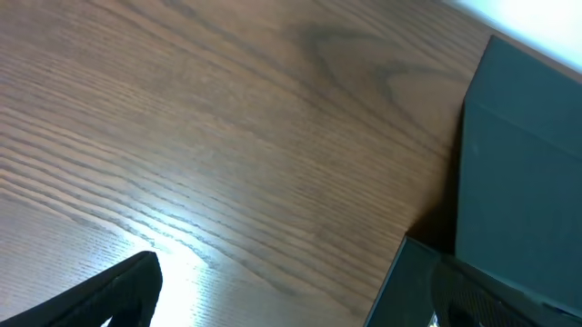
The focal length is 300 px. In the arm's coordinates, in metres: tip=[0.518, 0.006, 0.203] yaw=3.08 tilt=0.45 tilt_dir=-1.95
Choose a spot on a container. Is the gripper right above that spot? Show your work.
Container: pixel (517, 173)
Where the gripper would land: (261, 190)
Offset right in the image ≈ 0.267 m
Offset up in the image ≈ 0.020 m
Image right, in the arm's axes = (cos(yaw), sin(yaw)) = (cos(3.08), sin(3.08)) = (-0.998, 0.062)
Image up, in the arm's axes = (-sin(yaw), cos(yaw)) = (-0.062, -0.998)
Move = offset right × image right + offset up × image up = 0.267 × (-0.998, 0.062) + 0.020 × (-0.062, -0.998) = (-0.268, -0.003) m
New position = tip + move = (0.518, 0.006) + (-0.268, -0.003) = (0.250, 0.003) m
Length of the move = √((-0.268)² + (-0.003)²) = 0.268 m
Lined up (within 0.02 m)? 0.268 ≥ 0.02, so no
